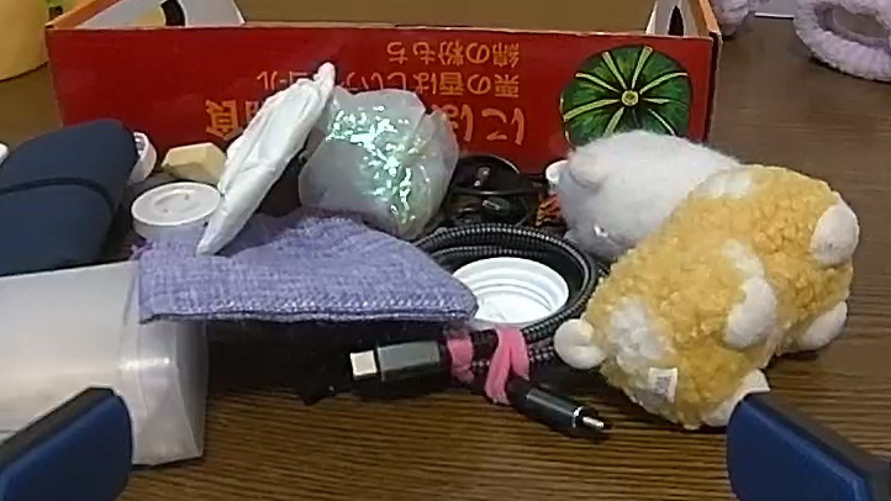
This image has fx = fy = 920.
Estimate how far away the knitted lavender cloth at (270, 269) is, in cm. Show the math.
Actual span ~ 9.3 cm
Opposite edges: (136, 269), (446, 269)
Span in the image = 446 - 136 = 310 px
Distance = focal length * actual span / span in the image = 920 * 9.3 / 310 = 27.6 cm
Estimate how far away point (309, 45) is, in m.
0.404
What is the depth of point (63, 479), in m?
0.107
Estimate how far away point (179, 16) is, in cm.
56.3
